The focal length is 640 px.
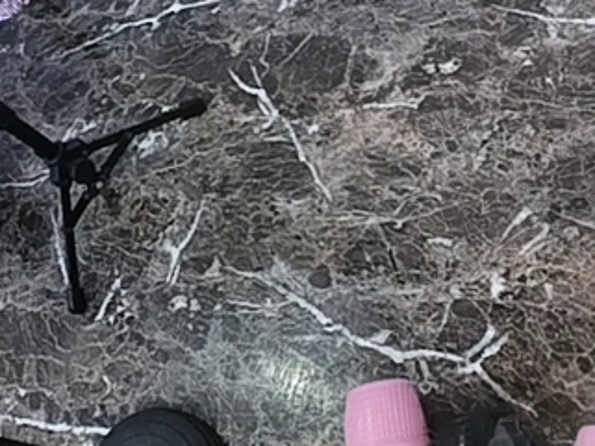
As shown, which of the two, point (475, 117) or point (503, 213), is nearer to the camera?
point (503, 213)

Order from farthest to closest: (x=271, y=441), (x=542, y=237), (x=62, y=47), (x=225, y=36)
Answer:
(x=62, y=47)
(x=225, y=36)
(x=271, y=441)
(x=542, y=237)

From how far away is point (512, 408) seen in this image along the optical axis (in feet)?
1.070

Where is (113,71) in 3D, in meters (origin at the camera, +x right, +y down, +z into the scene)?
(-0.185, -0.152, 0.609)

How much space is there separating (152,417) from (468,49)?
13.15 inches

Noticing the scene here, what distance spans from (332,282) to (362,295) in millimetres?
23

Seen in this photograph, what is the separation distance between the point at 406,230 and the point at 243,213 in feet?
0.413

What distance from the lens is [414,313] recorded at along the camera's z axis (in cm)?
37.4

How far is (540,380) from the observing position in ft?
1.067

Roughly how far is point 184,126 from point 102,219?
106 mm

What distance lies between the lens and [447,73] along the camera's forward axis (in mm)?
431

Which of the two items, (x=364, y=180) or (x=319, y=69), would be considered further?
(x=319, y=69)

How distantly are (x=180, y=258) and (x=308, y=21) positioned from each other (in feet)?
0.730

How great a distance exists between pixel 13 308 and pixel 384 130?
0.360 meters

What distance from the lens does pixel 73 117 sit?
610mm

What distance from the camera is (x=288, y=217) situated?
0.443 m

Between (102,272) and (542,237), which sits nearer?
(542,237)

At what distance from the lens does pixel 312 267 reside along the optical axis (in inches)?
16.47

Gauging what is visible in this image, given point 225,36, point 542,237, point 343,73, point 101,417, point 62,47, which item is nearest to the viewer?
point 542,237

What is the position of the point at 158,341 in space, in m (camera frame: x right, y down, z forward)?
(-0.099, 0.087, 0.448)

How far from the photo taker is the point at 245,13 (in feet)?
1.815

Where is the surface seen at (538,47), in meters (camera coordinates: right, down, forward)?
(0.168, -0.117, 0.406)

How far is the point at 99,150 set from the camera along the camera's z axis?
1.787ft
